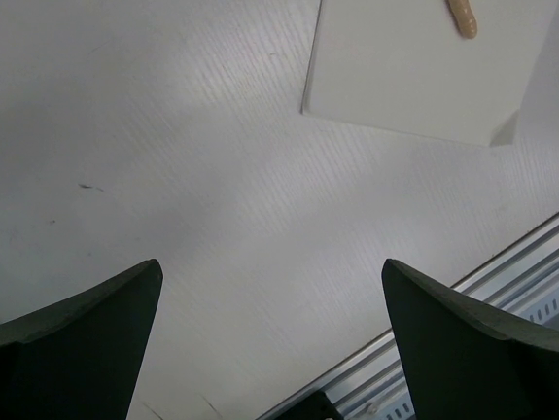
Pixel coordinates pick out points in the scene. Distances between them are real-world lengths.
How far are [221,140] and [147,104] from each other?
0.175ft

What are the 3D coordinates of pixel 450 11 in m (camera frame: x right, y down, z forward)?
(0.127, -0.147, 0.287)

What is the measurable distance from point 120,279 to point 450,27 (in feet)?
0.967

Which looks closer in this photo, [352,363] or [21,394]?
[21,394]

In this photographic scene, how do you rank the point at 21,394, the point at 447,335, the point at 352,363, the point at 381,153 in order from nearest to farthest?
the point at 21,394, the point at 447,335, the point at 381,153, the point at 352,363

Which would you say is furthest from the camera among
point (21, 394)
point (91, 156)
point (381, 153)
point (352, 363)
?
point (352, 363)

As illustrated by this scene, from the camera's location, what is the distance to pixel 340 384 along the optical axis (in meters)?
0.379

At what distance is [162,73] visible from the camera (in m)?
0.244

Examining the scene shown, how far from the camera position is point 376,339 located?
0.376 metres

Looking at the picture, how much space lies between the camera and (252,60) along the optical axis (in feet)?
0.844

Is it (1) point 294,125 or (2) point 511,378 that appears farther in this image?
(1) point 294,125

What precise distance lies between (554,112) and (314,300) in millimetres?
276

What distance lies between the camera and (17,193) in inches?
9.52

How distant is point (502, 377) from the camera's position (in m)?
0.071

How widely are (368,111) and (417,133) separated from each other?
5.0 centimetres

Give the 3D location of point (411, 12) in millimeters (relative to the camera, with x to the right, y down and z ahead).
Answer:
(95, -142, 278)

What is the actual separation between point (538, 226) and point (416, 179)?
0.168m

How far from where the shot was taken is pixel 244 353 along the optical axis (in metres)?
0.333

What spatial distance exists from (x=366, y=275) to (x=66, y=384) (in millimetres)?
291

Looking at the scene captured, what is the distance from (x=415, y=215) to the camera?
13.31 inches

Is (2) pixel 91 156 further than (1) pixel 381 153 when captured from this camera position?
No

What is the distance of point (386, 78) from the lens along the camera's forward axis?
0.288 metres

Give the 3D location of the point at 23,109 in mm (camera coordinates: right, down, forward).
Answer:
(-155, -61, 228)
